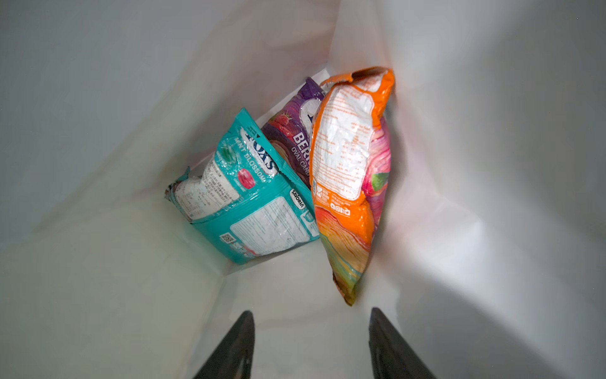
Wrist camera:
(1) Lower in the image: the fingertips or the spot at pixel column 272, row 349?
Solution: the spot at pixel column 272, row 349
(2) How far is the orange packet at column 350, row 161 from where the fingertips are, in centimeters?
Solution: 9.0 centimeters
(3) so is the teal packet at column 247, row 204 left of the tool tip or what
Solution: yes
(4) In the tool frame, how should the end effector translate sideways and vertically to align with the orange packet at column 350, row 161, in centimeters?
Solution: 2.9 centimeters right and 4.5 centimeters up
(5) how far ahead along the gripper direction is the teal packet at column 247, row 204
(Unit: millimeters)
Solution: 120 millimeters
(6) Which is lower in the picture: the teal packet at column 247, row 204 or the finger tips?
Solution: the finger tips
